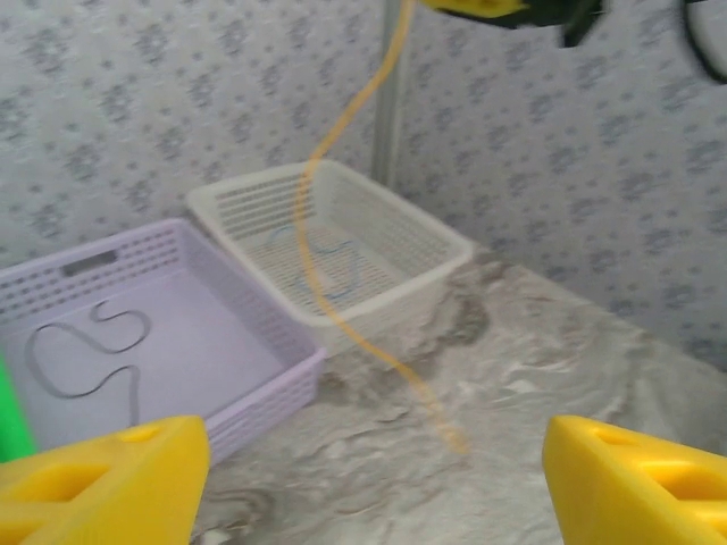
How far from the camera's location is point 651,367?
570 mm

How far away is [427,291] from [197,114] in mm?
415

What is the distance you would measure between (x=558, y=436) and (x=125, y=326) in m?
0.582

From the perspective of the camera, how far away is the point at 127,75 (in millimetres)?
551

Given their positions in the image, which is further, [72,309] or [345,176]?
[345,176]

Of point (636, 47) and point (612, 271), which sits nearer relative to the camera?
point (636, 47)

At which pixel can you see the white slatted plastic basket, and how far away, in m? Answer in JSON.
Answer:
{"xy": [444, 244], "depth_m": 0.604}

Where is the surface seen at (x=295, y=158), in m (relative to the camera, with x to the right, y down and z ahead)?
(-0.132, -0.208, 0.805)

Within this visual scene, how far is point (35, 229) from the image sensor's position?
0.559 meters

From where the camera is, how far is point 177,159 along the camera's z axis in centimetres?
64.9

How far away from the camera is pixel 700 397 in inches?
21.07

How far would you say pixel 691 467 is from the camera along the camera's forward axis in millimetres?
70

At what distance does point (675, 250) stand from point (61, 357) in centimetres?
80.8

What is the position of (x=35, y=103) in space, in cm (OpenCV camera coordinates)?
(-37.8, -19.2, 50.0)

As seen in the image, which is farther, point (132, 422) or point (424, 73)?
point (424, 73)

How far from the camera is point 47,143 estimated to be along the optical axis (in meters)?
0.525

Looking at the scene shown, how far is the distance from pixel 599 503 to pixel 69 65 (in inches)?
25.19

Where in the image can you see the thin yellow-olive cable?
(301, 218)

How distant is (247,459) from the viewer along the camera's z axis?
43.2 centimetres

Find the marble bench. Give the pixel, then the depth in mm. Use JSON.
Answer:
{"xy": [533, 375], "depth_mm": 547}
